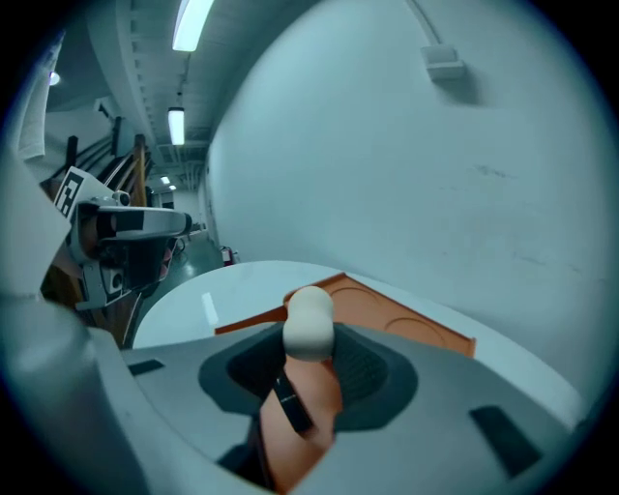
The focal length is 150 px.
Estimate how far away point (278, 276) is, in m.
0.439
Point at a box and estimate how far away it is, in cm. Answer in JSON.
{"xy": [387, 314], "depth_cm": 18.5}
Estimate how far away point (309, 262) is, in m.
0.625
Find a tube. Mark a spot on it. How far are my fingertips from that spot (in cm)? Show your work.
Where the fingertips would meet: at (302, 317), depth ≈ 10.7 cm
Tube: at (309, 324), depth ≈ 9.7 cm
Ahead = object depth - fingertip depth = 9.7 - 10.7 = -1.0 cm
Right of the fingertips ≈ 0.6 cm
Down from the fingertips ≈ 0.1 cm
Distance = sqrt(ahead^2 + right^2 + down^2) = sqrt((-1.0)^2 + 0.6^2 + 0.1^2) = 1.2 cm
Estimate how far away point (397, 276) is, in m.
0.357
